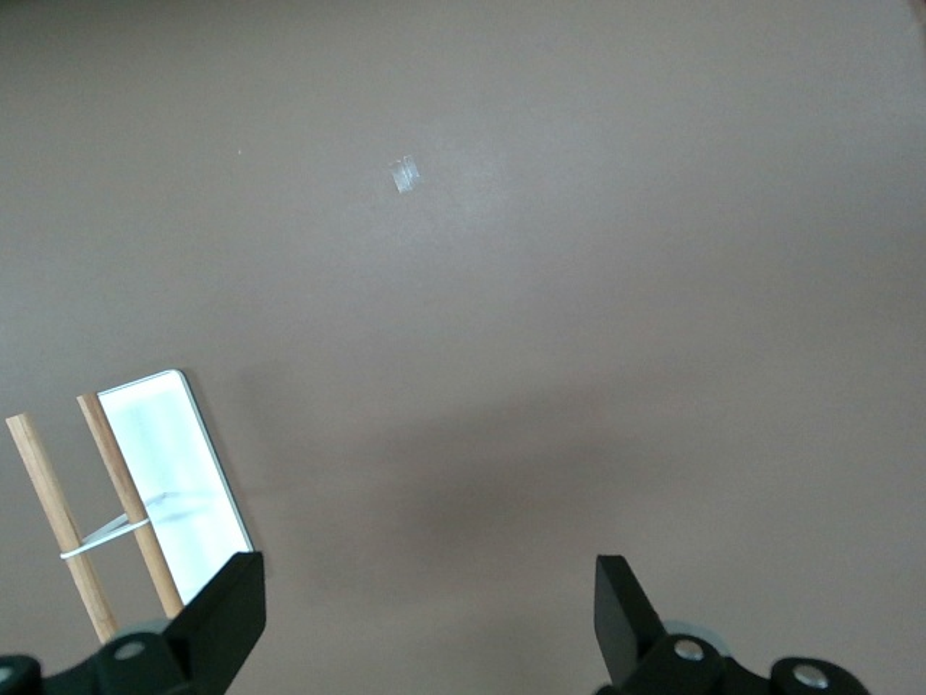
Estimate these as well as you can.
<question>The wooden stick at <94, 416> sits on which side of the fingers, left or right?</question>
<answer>left</answer>
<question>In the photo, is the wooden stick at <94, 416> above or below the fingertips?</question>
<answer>above</answer>
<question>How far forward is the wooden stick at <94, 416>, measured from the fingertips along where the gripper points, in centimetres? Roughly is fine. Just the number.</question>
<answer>30</answer>
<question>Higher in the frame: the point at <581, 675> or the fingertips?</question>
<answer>the fingertips</answer>
